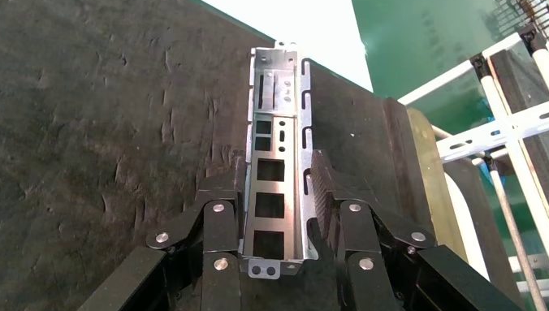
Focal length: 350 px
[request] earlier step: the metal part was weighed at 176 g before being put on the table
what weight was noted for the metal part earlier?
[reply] 176 g
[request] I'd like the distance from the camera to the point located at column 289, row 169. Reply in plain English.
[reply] The z-distance from the camera to the point located at column 289, row 169 is 17.6cm.
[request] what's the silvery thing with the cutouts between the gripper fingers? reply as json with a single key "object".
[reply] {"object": "metal bracket or frame"}
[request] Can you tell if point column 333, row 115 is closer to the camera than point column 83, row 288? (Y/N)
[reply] N
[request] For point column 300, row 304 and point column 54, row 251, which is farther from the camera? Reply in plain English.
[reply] For point column 300, row 304 versus point column 54, row 251, the deeper object is point column 300, row 304.
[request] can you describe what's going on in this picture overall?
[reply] a black two-fingered gripper is positioned around a silvery metal bracket with cutouts, over a dark, scuffed work surface. off to the right there's a green floor and some white tubes that look like part of a rack.
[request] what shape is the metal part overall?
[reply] long, narrow rectangle
